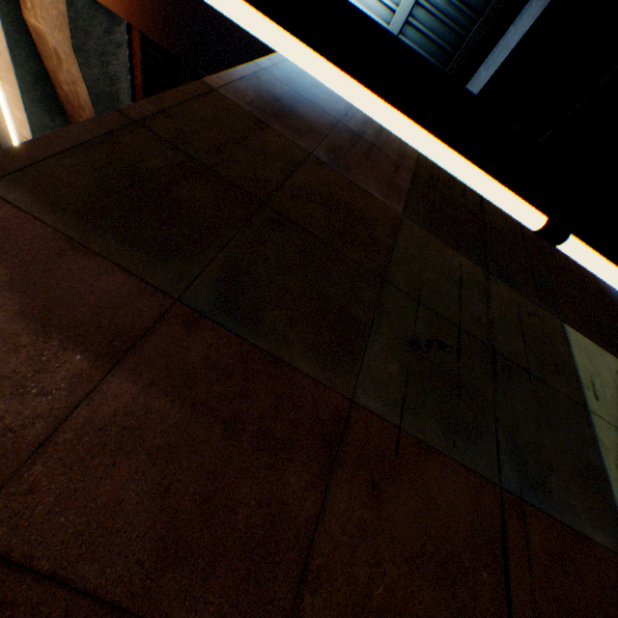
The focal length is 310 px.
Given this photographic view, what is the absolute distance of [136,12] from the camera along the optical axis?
26.4 feet

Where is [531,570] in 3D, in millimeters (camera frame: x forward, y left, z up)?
(2295, -1653, -1940)

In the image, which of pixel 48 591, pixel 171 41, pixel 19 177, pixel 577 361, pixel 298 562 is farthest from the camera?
pixel 171 41

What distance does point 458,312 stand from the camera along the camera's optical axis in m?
3.69

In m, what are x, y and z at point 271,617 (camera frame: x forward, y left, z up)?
(1.56, 0.19, -1.56)

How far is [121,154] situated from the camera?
2.78 metres

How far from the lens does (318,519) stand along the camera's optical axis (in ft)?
6.17

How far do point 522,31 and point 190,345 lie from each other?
8.04 meters

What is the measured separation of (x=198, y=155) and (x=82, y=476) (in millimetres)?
2951

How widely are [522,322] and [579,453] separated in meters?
1.65

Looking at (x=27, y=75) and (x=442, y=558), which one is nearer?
(x=442, y=558)

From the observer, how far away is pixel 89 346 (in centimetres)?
186

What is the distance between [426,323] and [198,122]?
342cm

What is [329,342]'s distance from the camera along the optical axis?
104 inches

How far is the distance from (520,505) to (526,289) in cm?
338

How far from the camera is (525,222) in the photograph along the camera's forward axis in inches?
58.6

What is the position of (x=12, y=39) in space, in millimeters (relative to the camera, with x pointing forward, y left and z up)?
(8297, 7973, 7247)

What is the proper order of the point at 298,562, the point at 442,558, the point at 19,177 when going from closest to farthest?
the point at 298,562 → the point at 442,558 → the point at 19,177

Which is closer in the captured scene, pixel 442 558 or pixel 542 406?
pixel 442 558

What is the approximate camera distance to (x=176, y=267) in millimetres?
2398

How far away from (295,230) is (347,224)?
77 cm

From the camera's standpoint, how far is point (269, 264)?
2.83 m
